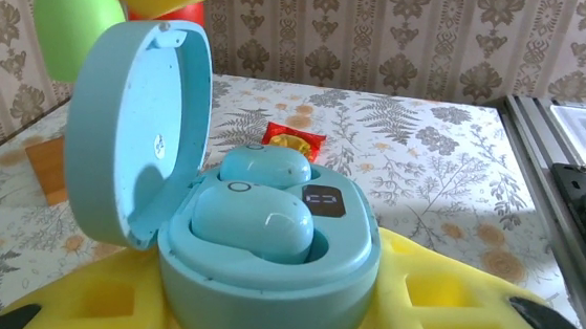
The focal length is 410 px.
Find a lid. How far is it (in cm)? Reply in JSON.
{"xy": [137, 137], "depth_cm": 7.7}
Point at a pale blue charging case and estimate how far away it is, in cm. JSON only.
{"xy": [262, 289], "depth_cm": 5.7}
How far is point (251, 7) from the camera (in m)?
0.777
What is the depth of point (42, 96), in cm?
67.0
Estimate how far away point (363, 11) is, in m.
0.719
